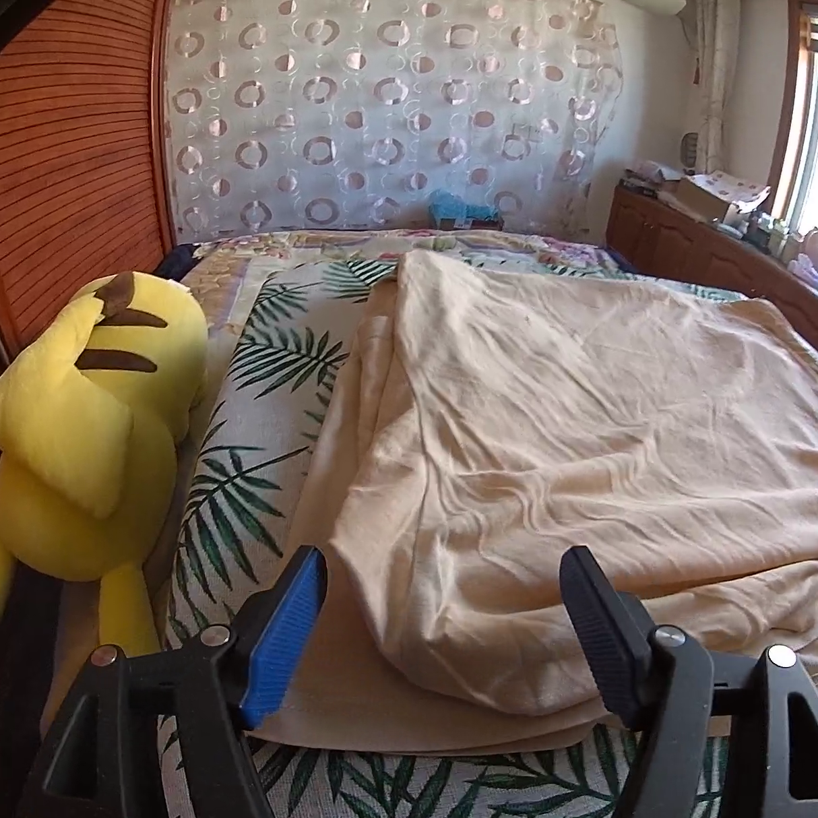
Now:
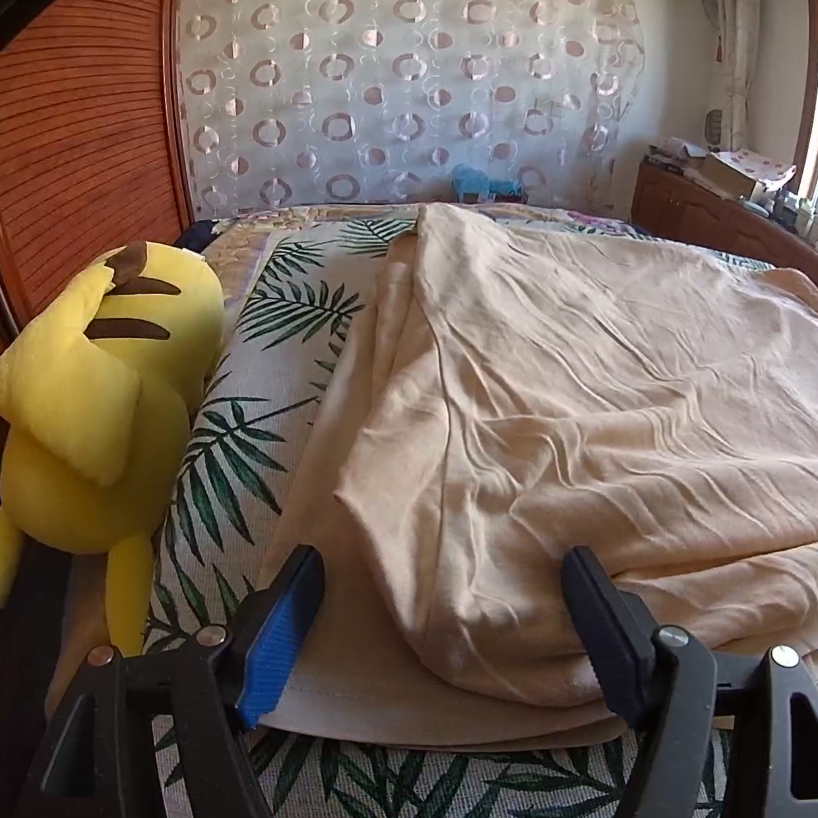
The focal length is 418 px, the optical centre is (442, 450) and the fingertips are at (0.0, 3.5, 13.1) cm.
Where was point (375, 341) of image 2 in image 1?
[360, 395]
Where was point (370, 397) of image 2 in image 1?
[357, 452]
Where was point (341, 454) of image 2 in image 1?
[335, 507]
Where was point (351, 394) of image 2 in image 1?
[339, 447]
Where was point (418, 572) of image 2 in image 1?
[391, 605]
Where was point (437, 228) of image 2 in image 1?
[416, 278]
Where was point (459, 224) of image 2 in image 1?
[437, 273]
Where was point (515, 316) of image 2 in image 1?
[487, 369]
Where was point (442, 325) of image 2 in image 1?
[421, 382]
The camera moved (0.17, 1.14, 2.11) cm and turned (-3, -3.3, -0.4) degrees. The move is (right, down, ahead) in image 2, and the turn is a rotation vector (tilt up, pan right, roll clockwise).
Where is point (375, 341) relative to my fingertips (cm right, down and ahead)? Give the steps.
Same point in image 1: (360, 395)
Lens distortion: too large to triangulate
Depth by eye ≈ 18.4 cm
Right of the camera ≈ -3.0 cm
Down from the camera ≈ -5.0 cm
Offset = (right, down, depth) − fingertips = (-3.0, -5.0, 18.4) − (0.0, 3.5, 13.1) = (-3.0, -8.5, 5.3) cm
Between the fingers? no
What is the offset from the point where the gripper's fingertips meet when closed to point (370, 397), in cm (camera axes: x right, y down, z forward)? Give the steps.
Same point in image 1: (357, 452)
Lens distortion: small
Corrected for the turn = (357, 452) rotated by (3, 3.3, 0.4) degrees = (382, 430)
Parallax in y = 430 − 397 = 33 px
Pixels from centre = 430 − 450 = -20 px
Depth = (focal length × move down − pixels from centre × move ahead) / parallax = (418 × 1.14 − (-20) × 2.11) / 33 = (476.52 − (-42.2)) / 33 = 518.72 / 33 = 15.7 cm
Right of the camera = (x − centre x) × depth / focal length = (370 − 442) × 15.7 / 418 = -2.7 cm
Down from the camera = (y − centre y) × depth / focal length = (397 − 450) × 15.7 / 418 = -2.0 cm
Offset = (right, down, depth) − fingertips = (-2.7, -2.0, 15.7) − (0.0, 3.5, 13.1) = (-2.7, -5.5, 2.6) cm
Between the fingers? no
